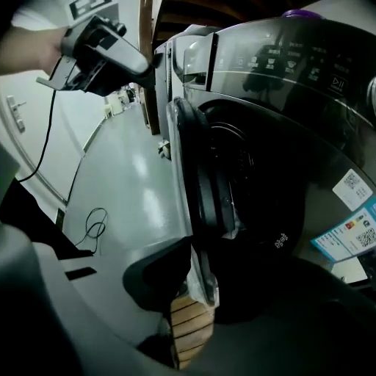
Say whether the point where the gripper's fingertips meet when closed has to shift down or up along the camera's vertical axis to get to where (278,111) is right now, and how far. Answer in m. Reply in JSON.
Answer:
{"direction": "up", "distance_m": 0.146}

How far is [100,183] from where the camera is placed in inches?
40.24

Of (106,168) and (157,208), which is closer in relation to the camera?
(157,208)

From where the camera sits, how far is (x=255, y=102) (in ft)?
0.380

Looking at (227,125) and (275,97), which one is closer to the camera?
(275,97)

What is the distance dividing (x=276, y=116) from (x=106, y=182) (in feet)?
4.354

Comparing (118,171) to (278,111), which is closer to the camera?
(278,111)

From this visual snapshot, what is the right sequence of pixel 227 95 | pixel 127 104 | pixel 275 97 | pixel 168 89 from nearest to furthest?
pixel 275 97, pixel 227 95, pixel 168 89, pixel 127 104

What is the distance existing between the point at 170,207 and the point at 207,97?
0.730 m

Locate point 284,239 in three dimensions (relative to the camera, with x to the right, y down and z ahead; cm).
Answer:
(18.0, 10.2, 15.5)

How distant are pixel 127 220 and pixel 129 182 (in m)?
0.396

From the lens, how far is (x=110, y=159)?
1.282m

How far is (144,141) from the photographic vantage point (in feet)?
4.839

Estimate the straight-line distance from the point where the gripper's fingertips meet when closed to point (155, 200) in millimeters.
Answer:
813

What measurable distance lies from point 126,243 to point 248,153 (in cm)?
82.3

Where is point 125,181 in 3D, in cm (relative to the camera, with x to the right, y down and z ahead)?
(-61.1, -6.5, 102.6)

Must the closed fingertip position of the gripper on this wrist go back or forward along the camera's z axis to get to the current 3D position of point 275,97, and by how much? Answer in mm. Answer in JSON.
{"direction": "back", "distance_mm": 22}

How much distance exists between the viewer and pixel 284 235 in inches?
6.04

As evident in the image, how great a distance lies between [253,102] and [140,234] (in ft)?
2.726

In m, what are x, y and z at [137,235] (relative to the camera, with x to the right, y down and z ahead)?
(-0.337, 0.316, 0.687)

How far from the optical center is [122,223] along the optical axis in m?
0.747

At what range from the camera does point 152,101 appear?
1.279 meters

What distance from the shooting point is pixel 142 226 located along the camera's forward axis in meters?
0.735

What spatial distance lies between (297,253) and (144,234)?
77.0cm

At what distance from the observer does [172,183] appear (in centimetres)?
98.4

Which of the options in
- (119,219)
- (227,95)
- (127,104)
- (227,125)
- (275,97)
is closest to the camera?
(275,97)

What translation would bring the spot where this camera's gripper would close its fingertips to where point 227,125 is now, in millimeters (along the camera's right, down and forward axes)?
(72, -180, 91)
